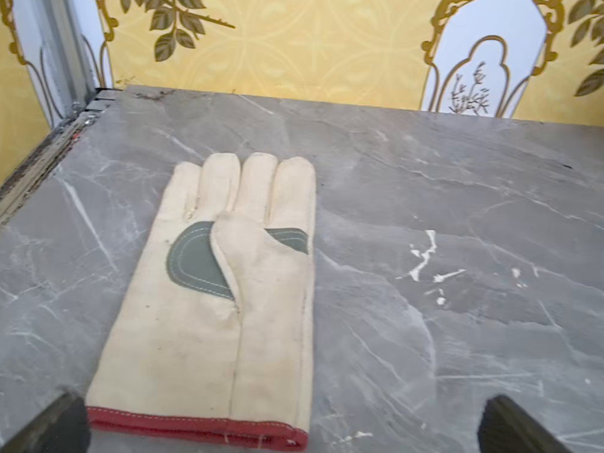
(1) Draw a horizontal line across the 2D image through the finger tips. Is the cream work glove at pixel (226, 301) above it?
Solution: Yes
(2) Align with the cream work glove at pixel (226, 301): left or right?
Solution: Left
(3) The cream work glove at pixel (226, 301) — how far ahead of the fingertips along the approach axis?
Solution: 6.2 in
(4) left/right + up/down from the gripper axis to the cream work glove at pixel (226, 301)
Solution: Left 1.4 in, down 4.2 in
